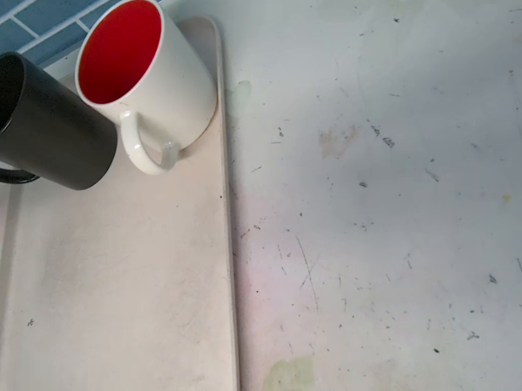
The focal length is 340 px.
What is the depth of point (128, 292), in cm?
29.6
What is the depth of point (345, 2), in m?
0.28
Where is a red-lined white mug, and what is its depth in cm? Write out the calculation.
Pixel: (144, 79)
Edges: (106, 115), (192, 47)
Apparent size = √((192 - 106)² + (115 - 47)²) = 110 px
Actual size ≈ 8.1 cm
Distance = focal length × actual size / apparent size = 340 × 8.1 / 110 = 25.0 cm
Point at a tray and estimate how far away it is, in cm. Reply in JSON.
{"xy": [114, 337], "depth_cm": 29.1}
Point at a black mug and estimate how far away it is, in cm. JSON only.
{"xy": [26, 121], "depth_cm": 26.5}
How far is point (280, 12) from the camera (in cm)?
30.4
